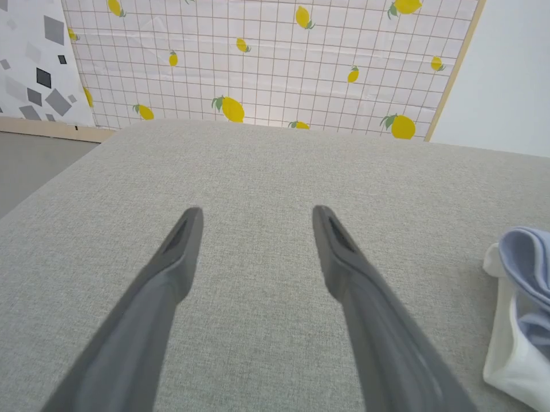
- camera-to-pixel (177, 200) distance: 0.31 meters.
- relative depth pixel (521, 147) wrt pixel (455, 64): 0.32 meters.
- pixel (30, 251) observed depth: 0.24 meters.
